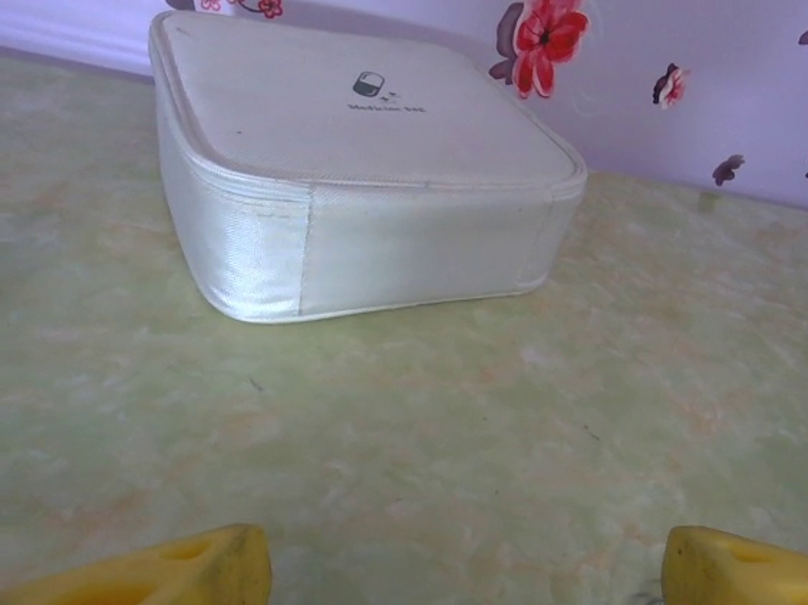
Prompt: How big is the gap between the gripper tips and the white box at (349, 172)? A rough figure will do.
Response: 24 cm

